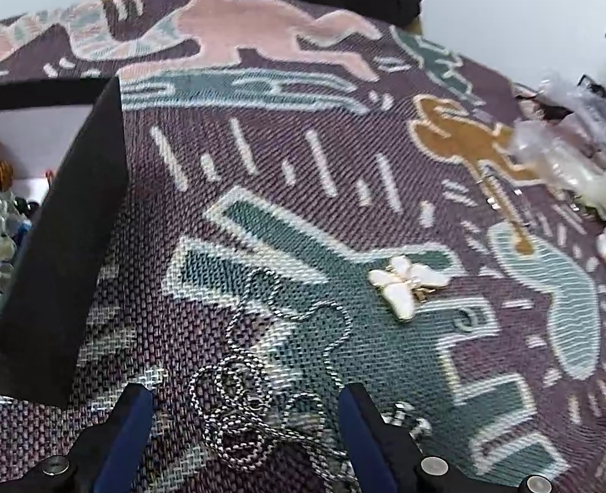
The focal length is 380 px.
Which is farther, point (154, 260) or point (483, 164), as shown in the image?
point (483, 164)

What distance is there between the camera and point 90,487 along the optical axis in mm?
56

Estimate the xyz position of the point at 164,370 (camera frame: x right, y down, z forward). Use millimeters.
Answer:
(-48, 43, 121)

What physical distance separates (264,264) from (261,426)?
0.225 ft

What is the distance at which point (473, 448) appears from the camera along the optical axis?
0.13 meters

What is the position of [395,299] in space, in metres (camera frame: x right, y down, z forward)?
(0.040, 0.022, 0.159)

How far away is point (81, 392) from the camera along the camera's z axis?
4.20 inches

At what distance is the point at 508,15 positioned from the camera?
2.631 ft

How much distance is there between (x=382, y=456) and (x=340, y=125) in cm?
22.2

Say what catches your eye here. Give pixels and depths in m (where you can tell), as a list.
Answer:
- tangled silver chain (244,421)
- black jewelry box (65,255): 0.098 m

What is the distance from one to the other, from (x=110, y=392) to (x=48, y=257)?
53 mm

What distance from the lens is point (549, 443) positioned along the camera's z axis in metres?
0.14

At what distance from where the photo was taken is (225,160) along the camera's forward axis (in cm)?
20.0

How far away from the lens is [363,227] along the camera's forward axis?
19.3 cm

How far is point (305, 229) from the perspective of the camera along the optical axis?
0.18 metres

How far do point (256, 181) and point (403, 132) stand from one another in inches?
5.39

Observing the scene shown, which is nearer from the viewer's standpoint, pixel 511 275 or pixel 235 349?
pixel 235 349

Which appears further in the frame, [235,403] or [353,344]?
[353,344]
